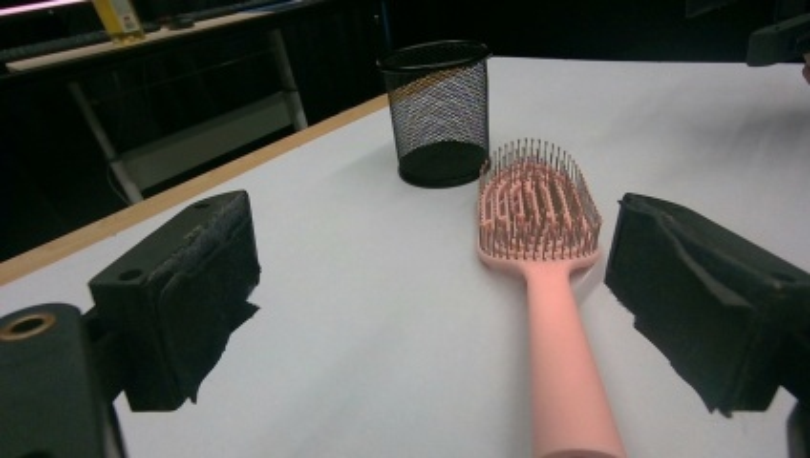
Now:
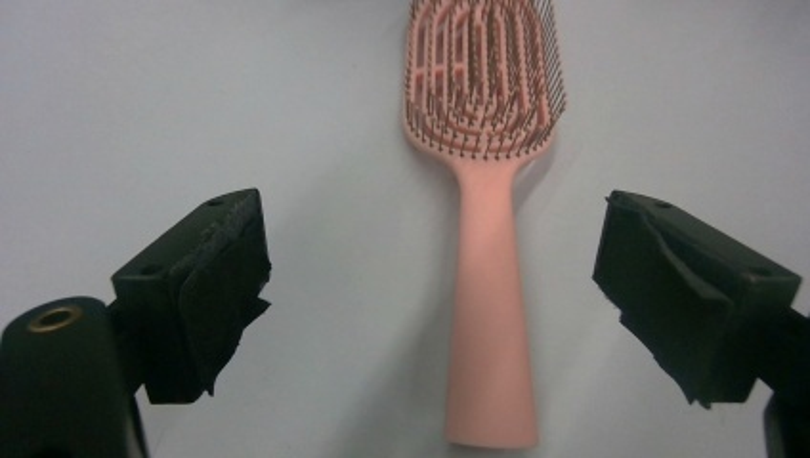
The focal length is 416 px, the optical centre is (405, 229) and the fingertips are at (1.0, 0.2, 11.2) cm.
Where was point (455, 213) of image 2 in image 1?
[525, 304]
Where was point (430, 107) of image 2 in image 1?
[498, 238]
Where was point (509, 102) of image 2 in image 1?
[558, 229]
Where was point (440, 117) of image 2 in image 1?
[506, 242]
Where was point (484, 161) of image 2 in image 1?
[543, 260]
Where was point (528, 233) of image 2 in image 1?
[592, 322]
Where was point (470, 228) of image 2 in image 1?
[537, 301]
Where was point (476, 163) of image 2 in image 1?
[537, 262]
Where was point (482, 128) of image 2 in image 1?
[539, 244]
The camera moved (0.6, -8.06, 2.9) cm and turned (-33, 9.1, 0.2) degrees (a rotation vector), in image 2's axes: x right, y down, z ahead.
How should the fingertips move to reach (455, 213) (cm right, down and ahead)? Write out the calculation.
Match in image 1: (525, 304)
Lens distortion: small
Corrected for the turn = (525, 304) rotated by (33, -9.1, -0.2) degrees = (460, 55)
Shift in y = 55 - 213 = -158 px
Pixels from centre = 55 - 229 = -174 px
Depth = (focal length * move down - pixels from centre * move ahead) / shift = (416 * (-8.06) - (-174) * 2.9) / (-158) = (-3352.96 - (-504.6)) / (-158) = -2848.36 / (-158) = 18.0 cm
Right of the camera = (x - centre x) * depth / focal length = (455 - 405) * 18.0 / 416 = 2.2 cm
Down from the camera = (y - centre y) * depth / focal length = (213 - 229) * 18.0 / 416 = -0.7 cm
Offset = (right, down, depth) - fingertips = (2.2, -0.7, 18.0) - (1.0, 0.2, 11.2) = (1.2, -0.9, 6.8) cm
Between the fingers? no
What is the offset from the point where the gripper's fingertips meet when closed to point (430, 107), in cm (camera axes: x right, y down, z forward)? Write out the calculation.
Match in image 1: (498, 238)
Lens distortion: small
Corrected for the turn = (498, 238) rotated by (33, -9.1, -0.2) degrees = (438, -26)
Shift in y = -26 - 107 = -133 px
Pixels from centre = -26 - 229 = -255 px
Depth = (focal length * move down - pixels from centre * move ahead) / shift = (416 * (-8.06) - (-255) * 2.9) / (-133) = (-3352.96 - (-739.5)) / (-133) = -2613.46 / (-133) = 19.7 cm
Right of the camera = (x - centre x) * depth / focal length = (430 - 405) * 19.7 / 416 = 1.2 cm
Down from the camera = (y - centre y) * depth / focal length = (107 - 229) * 19.7 / 416 = -5.8 cm
Offset = (right, down, depth) - fingertips = (1.2, -5.8, 19.7) - (1.0, 0.2, 11.2) = (0.2, -6.0, 8.5) cm
Between the fingers? no
